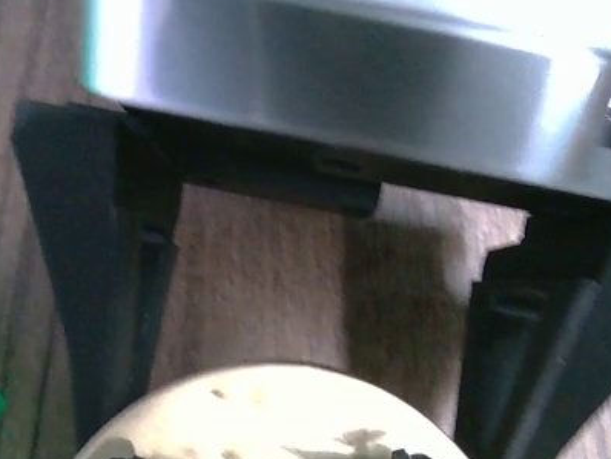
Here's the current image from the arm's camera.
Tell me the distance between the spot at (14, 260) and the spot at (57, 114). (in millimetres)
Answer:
95 millimetres.
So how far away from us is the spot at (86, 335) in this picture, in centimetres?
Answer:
10.8 centimetres.
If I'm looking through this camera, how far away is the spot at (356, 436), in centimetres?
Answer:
10.0 centimetres.
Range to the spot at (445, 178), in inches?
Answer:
4.4 inches.
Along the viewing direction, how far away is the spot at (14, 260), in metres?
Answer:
0.177 metres.
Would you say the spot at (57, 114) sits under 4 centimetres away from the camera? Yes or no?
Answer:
No.
